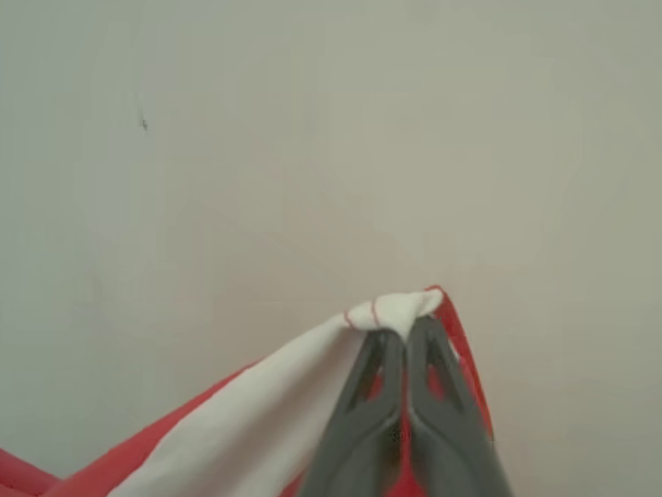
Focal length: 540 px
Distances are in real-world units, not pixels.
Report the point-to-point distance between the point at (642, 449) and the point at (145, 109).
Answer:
333 mm.
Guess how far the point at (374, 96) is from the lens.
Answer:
251 mm.
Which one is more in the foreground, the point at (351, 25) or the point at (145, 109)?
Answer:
The point at (351, 25).
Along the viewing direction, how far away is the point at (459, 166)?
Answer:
246 mm.
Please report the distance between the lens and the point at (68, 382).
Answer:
566 mm.
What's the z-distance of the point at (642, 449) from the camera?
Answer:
269 mm.
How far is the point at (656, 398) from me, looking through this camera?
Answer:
250 mm.
